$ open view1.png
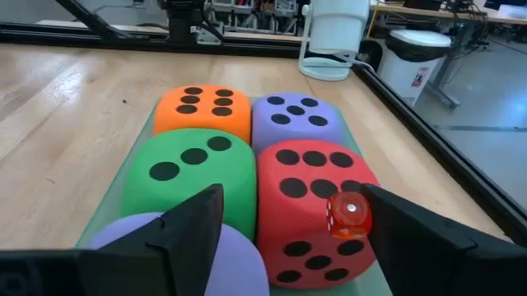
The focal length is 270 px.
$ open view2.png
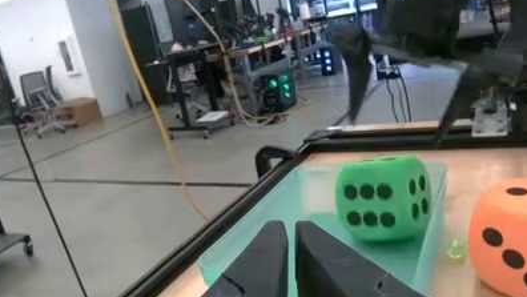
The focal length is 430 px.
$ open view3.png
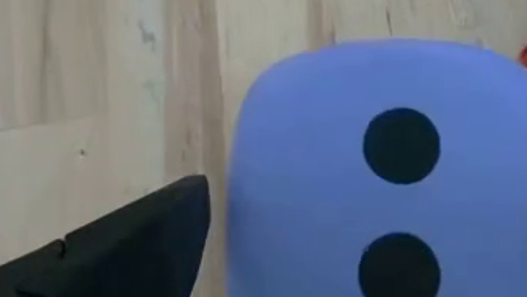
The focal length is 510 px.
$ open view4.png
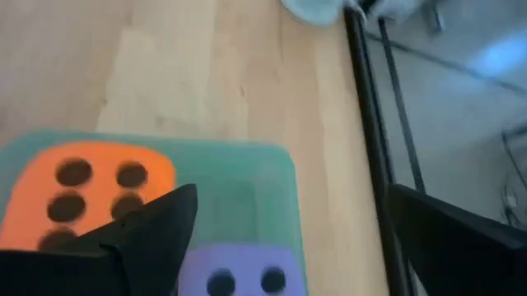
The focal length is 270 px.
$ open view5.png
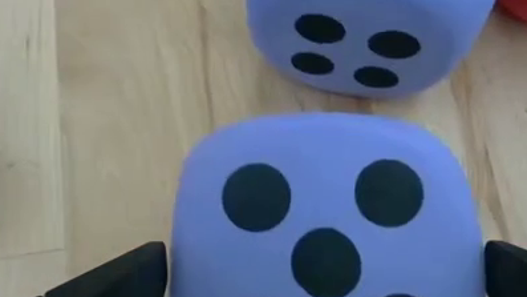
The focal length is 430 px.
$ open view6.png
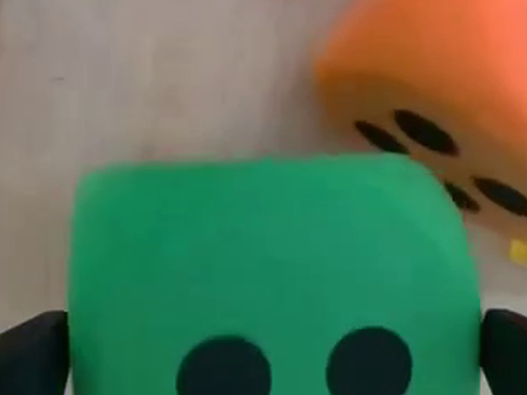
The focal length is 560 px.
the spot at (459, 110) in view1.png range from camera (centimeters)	227.2
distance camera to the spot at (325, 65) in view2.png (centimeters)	566.0
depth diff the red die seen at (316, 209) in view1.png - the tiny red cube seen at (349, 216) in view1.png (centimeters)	5.0
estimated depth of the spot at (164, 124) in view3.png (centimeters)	19.8
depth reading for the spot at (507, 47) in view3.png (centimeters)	17.7
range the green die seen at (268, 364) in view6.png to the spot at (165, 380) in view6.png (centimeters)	1.6
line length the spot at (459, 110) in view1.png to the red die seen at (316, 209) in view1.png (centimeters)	270.6
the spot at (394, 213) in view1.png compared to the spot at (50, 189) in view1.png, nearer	spot at (394, 213) in view1.png
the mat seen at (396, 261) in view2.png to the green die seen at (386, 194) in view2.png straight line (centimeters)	6.9
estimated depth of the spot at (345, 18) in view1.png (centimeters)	44.6
